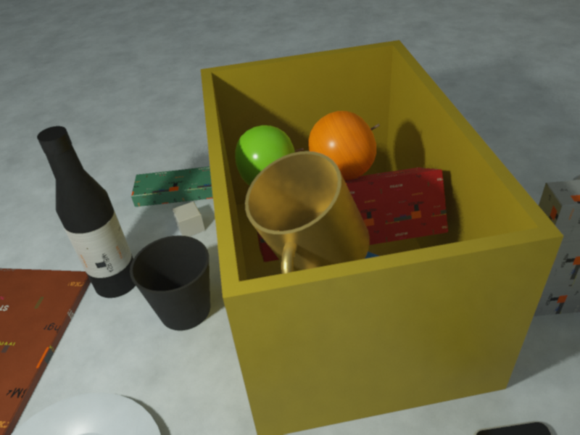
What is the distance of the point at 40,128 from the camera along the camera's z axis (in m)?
1.01

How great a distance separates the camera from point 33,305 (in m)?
0.66

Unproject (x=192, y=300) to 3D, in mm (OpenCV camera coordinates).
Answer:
(-110, 94, 589)

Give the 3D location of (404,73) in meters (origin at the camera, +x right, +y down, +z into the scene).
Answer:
(0.141, -0.177, 0.641)

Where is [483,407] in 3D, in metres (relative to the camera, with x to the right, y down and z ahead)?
(0.196, 0.192, 0.527)

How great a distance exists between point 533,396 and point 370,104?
41.0cm

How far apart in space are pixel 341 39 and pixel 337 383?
94.2 cm

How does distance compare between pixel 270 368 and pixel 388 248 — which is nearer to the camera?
pixel 270 368

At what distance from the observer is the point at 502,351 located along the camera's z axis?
1.607 feet

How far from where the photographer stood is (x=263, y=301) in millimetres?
384

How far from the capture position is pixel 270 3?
143.3cm

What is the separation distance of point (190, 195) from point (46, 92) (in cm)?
55.1

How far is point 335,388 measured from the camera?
481mm

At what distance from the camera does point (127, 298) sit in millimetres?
672

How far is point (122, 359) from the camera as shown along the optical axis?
23.73 inches

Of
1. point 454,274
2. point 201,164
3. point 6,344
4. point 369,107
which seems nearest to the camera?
point 454,274

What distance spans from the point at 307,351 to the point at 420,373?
0.13m

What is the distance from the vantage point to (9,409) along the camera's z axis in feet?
1.81

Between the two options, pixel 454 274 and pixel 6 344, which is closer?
pixel 454 274

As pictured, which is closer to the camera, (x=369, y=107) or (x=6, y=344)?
(x=6, y=344)

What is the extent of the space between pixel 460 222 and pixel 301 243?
0.707ft

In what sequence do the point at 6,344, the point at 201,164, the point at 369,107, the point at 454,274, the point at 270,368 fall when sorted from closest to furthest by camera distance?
the point at 454,274 < the point at 270,368 < the point at 6,344 < the point at 369,107 < the point at 201,164

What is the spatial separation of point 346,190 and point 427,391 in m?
0.23
